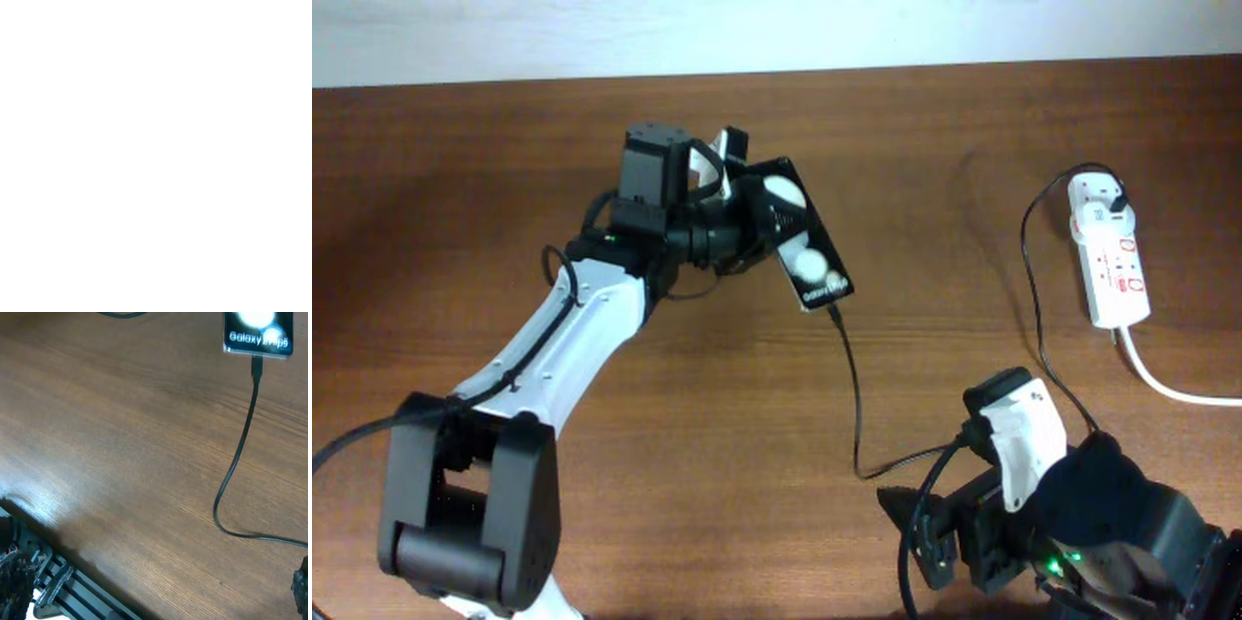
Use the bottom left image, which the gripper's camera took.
Prompt: Along the gripper's pointing direction, would the phone located at (260, 333) lie beyond a 500 millimeters advance?
Response: No.

Prompt: Does the phone located at (260, 333) sit on the left-hand side of the gripper in this picture?
Response: No.

